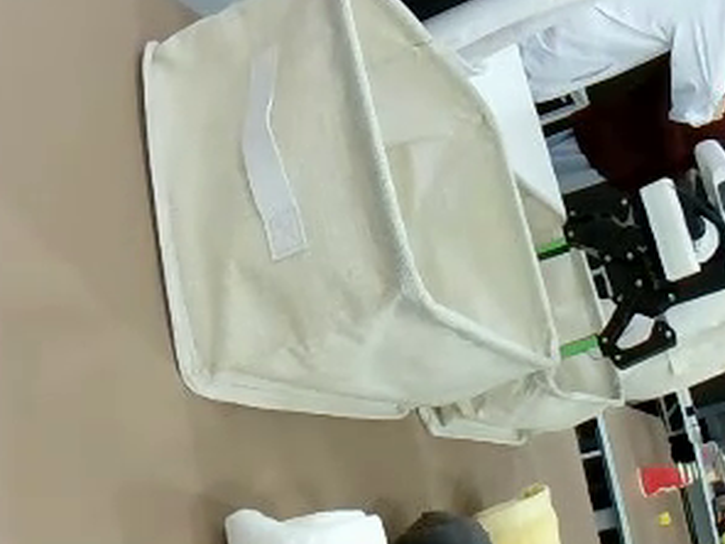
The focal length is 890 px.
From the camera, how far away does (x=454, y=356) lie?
50.8 cm

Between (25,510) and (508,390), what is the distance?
1.495 ft

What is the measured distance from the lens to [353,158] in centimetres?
42.7

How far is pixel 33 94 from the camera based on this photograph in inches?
16.12

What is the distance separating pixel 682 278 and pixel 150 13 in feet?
1.42

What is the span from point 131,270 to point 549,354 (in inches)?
12.84

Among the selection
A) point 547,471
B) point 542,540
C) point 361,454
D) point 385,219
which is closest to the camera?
point 385,219

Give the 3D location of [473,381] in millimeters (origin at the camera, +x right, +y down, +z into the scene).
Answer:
(73, 71, 577)

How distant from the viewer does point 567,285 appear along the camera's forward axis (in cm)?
96.0

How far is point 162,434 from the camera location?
1.364ft

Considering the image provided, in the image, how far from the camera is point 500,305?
0.67m

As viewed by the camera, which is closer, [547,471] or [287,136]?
[287,136]

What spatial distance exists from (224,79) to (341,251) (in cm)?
12.9

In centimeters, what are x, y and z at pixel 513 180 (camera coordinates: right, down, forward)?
(11.8, -7.3, 69.0)

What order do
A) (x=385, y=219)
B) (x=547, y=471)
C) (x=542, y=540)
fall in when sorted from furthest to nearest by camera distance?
(x=547, y=471)
(x=542, y=540)
(x=385, y=219)

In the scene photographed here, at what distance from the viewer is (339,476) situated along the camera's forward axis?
55.8 cm

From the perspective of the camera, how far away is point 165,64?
1.640 ft

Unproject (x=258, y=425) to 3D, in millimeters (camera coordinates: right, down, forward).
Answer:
(-60, 86, 497)

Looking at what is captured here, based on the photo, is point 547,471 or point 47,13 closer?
point 47,13

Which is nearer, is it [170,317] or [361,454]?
[170,317]

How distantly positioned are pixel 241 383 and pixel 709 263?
412 millimetres

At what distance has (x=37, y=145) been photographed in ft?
1.31

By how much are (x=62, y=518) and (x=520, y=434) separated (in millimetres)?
647
